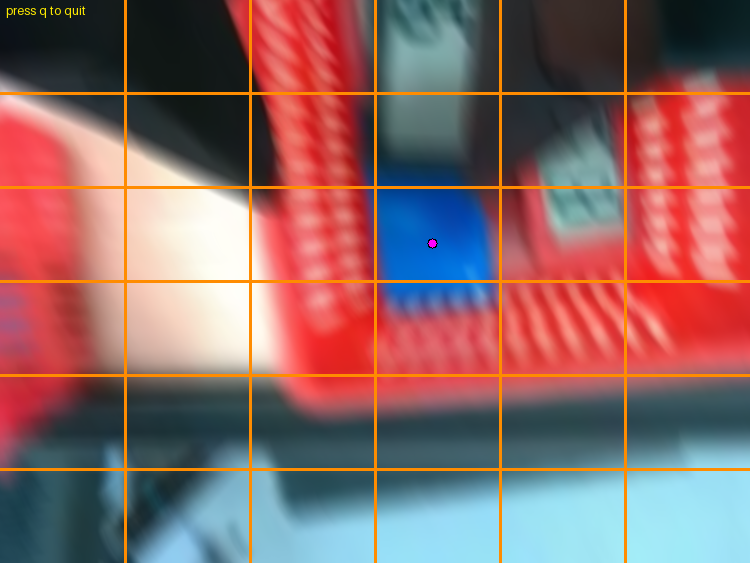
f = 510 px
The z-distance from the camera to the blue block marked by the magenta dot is six inches.
